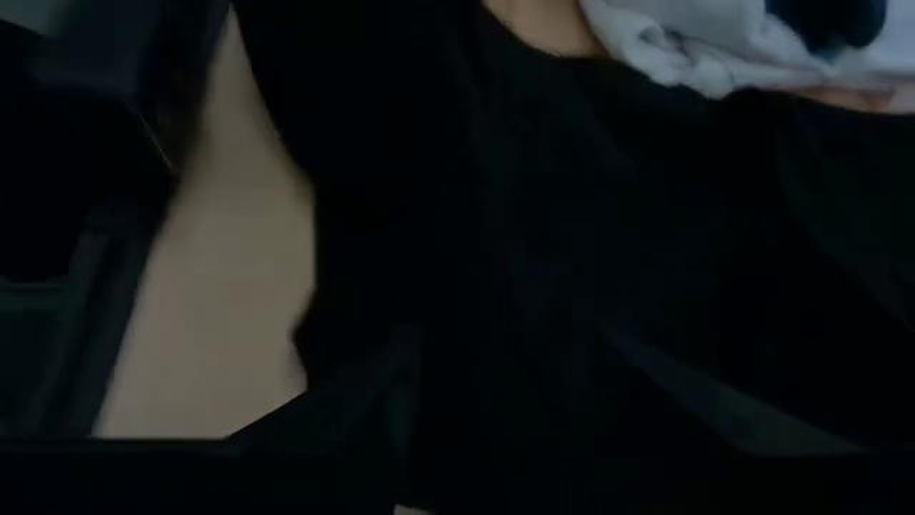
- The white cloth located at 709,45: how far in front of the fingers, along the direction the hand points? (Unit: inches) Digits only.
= 9.2
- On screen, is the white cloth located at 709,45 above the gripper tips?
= yes
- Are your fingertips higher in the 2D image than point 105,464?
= yes
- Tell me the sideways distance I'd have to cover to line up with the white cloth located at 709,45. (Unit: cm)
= right: 15.0
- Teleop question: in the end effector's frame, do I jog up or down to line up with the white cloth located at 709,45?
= up
